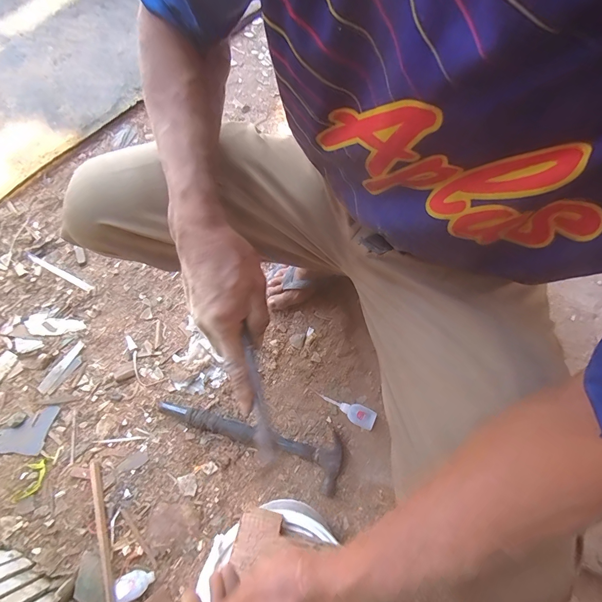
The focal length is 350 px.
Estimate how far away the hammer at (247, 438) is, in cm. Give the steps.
Edges: (158, 403), (335, 492)
True size across the view: about 35.2 cm
Size in pixels = sqrt((335 - 158)^2 + (492 - 403)^2) = 198 px
Distance from the camera = focal length * true size / size in pixels = 350 * 35.2 / 198 = 62.2 cm
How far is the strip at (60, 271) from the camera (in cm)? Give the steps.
Edges: (27, 255), (92, 290)
True size across the view: about 16.3 cm
Size in pixels = sqrt((92 - 27)^2 + (290 - 255)^2) = 74 px
Distance from the camera = focal length * true size / size in pixels = 350 * 16.3 / 74 = 77.1 cm
